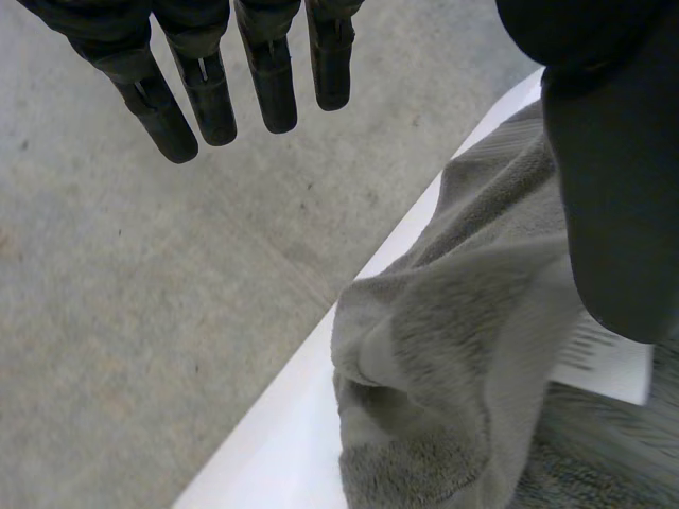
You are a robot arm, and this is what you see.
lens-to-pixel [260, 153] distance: 0.71 meters
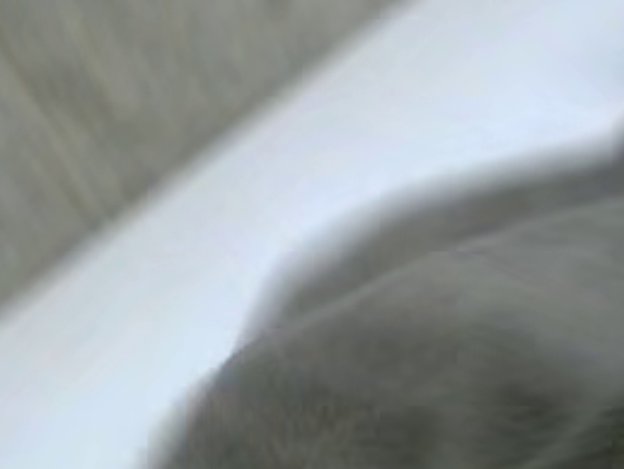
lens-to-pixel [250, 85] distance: 0.74 meters
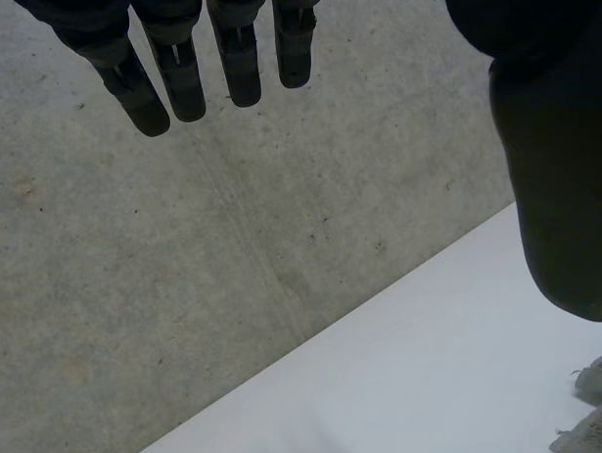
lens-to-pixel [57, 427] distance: 0.52 meters
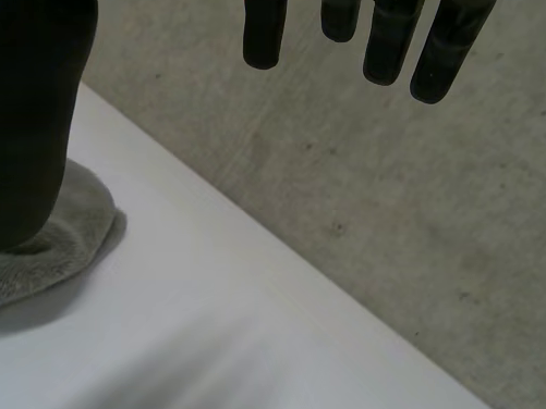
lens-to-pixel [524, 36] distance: 0.57 meters
